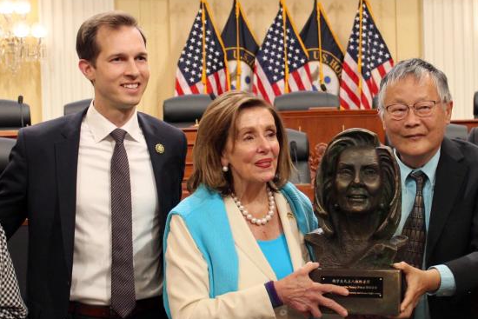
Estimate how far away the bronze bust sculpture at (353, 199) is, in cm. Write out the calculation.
Edges: (353, 128), (353, 270)
True size: about 31.8 cm
Size in the image = 270 - 128 = 142 px
Focal length: about 850 px
Distance from the camera = focal length * true size / size in the image = 850 * 31.8 / 142 = 190.4 cm
